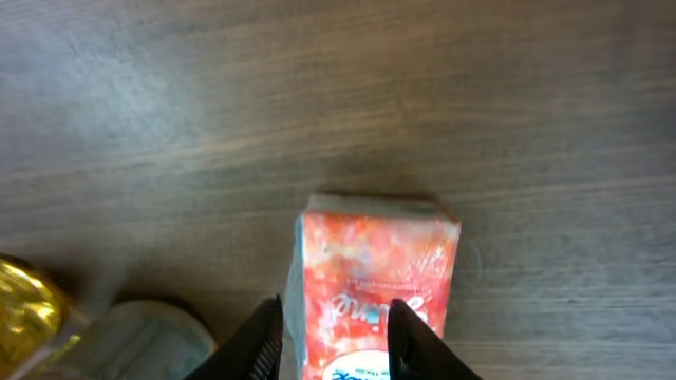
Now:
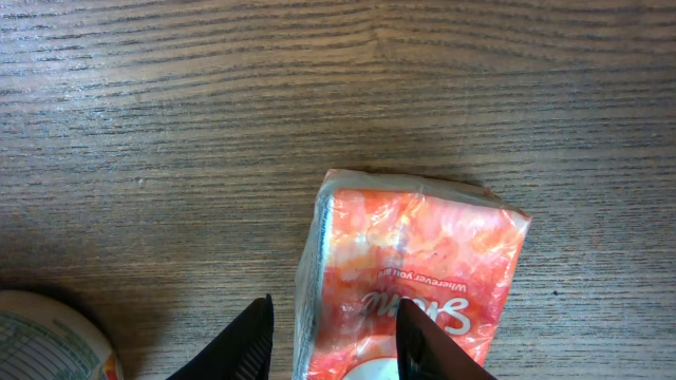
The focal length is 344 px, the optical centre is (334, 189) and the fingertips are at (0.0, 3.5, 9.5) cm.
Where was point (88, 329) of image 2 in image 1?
[200, 328]
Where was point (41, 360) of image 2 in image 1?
[176, 349]
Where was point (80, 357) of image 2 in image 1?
[197, 347]
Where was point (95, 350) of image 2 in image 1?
[205, 343]
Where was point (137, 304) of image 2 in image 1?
[230, 307]
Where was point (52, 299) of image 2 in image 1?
[175, 306]
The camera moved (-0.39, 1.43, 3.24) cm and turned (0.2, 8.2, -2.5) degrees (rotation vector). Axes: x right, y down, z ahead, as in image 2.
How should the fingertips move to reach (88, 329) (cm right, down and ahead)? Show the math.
In image 1: (200, 328)
Lens distortion: small
Without the rotation = (200, 328) rotated by (-0.2, -8.2, 2.5) degrees = (133, 332)
Disparity in x = 133 - 88 = 45 px
Pixels from centre = 133 - 334 = -201 px
Depth = (focal length × move right - pixels from centre × move ahead) / disparity = (344 × (-0.39) - (-201) × 3.24) / 45 = (-134.16 - (-651.24)) / 45 = 517.08 / 45 = 11.5 cm
Right of the camera ≈ -8.4 cm
Down from the camera ≈ 4.8 cm
Offset = (right, down, depth) - fingertips = (-8.4, 4.8, 11.5) - (0.0, 3.5, 9.5) = (-8.4, 1.3, 2.0) cm
Between the fingers? no
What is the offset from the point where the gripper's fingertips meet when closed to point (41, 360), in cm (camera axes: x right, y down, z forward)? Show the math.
In image 1: (176, 349)
Lens distortion: small
Without the rotation = (176, 349) rotated by (-0.2, -8.2, 2.5) degrees = (104, 355)
Disparity in x = 104 - 41 = 63 px
Pixels from centre = 104 - 334 = -230 px
Depth = (focal length × move right - pixels from centre × move ahead) / disparity = (344 × (-0.39) - (-230) × 3.24) / 63 = (-134.16 - (-745.2)) / 63 = 611.04 / 63 = 9.7 cm
Right of the camera ≈ -8.4 cm
Down from the camera ≈ 4.9 cm
Offset = (right, down, depth) - fingertips = (-8.4, 4.9, 9.7) - (0.0, 3.5, 9.5) = (-8.4, 1.4, 0.2) cm
Between the fingers? no
